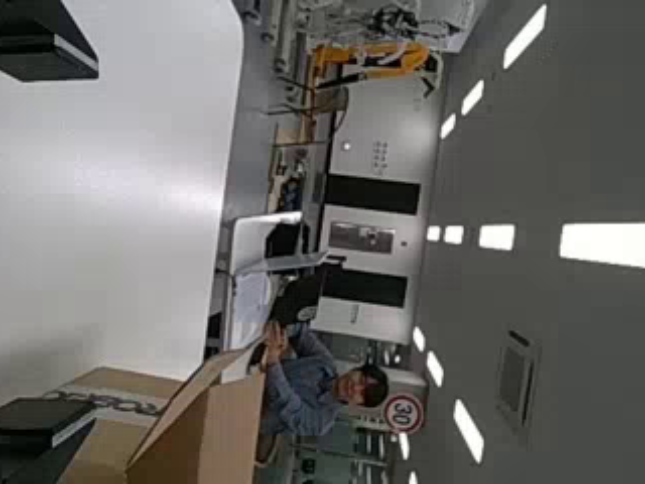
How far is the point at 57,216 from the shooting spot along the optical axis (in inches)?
12.30

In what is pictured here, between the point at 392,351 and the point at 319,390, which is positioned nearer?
the point at 319,390

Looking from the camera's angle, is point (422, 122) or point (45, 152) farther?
point (422, 122)

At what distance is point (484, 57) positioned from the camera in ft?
23.560

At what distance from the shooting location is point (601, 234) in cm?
303.0

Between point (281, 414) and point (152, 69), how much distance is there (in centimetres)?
175.8

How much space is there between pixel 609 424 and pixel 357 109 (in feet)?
28.649

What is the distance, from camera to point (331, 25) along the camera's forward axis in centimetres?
506.8

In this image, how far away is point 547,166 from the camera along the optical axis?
4217 mm

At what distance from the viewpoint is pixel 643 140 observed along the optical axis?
9.162 ft

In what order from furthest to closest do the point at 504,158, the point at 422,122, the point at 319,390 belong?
the point at 422,122, the point at 504,158, the point at 319,390

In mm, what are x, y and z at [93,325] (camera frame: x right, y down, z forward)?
(-201, 74, 375)

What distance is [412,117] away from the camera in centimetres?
1015.9

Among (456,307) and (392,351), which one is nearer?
(456,307)

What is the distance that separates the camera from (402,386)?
796.0 cm

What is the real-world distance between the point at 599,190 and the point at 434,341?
5401mm

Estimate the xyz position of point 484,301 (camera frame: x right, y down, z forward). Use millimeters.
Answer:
(2047, 755, 5575)

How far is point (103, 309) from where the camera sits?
386 mm

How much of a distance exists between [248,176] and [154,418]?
3634mm

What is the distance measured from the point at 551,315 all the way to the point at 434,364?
4.537m

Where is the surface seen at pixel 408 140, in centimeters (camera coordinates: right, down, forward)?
(198.9, -237.9, 1023.9)

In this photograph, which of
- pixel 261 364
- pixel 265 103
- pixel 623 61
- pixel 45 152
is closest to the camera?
pixel 45 152

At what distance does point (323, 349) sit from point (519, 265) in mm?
3121
